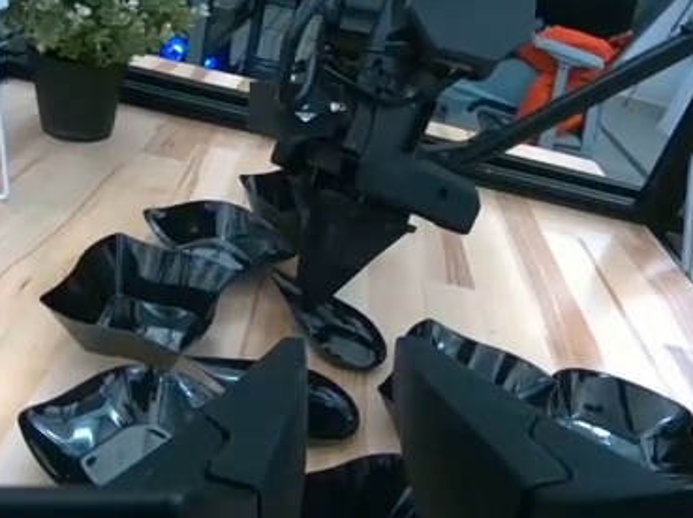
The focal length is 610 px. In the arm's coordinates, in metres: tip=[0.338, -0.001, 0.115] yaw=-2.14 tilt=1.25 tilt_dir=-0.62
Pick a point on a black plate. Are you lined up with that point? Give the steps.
Black plate: at (134, 301)
Going straight down, the gripper lands: below the picture
Error right in the picture ≈ -0.089 m
Error up in the picture ≈ 0.210 m
Picture right, in the arm's axes = (cos(yaw), sin(yaw)) = (cos(-2.14), sin(-2.14)) = (-0.539, -0.842)
Picture up, in the arm's axes = (-sin(yaw), cos(yaw)) = (0.842, -0.539)
Move = error right · picture right + error up · picture up = -0.089 · (-0.539, -0.842) + 0.210 · (0.842, -0.539) = (0.225, -0.038) m
Goal = tip + move = (0.338, -0.001) + (0.225, -0.038) = (0.563, -0.039) m
Length of the move = √(0.225² + (-0.038)²) = 0.228 m
Lined up (within 0.02 m)? 0.228 ≥ 0.02, so no
